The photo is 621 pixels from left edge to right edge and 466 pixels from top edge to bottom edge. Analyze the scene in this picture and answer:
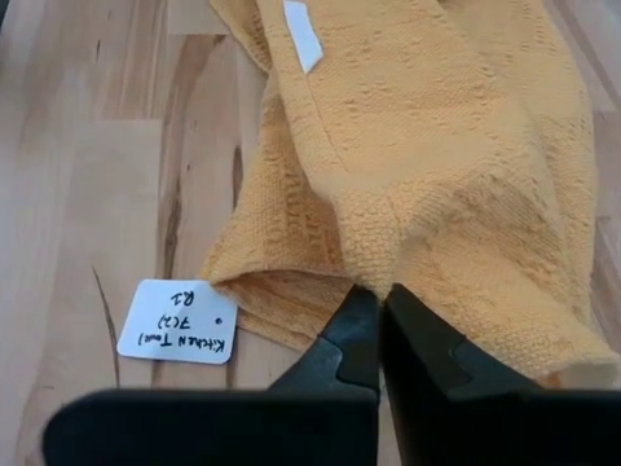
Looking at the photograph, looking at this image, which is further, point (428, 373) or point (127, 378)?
point (127, 378)

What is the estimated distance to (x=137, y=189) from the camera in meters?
0.23

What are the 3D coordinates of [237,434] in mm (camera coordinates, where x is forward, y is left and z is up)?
(35, 6, -17)

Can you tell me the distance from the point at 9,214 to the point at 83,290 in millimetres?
59

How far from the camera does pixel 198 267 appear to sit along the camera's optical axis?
0.21 meters

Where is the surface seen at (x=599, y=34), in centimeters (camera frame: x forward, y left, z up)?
(32.9, -24.0, 16.5)

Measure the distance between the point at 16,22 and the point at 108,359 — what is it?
9.24 inches

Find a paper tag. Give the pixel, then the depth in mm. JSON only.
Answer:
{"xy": [176, 338], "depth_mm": 195}

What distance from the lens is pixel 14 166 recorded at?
23.3 centimetres

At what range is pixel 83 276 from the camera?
0.21 m

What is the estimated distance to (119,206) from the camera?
22.6 cm

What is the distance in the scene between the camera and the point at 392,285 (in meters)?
0.10

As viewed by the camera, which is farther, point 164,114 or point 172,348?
point 164,114

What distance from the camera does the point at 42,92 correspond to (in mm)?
258

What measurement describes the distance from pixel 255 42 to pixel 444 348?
0.27 metres

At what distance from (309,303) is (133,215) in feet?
0.34

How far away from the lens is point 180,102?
26.3cm

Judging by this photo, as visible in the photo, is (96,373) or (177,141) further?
(177,141)
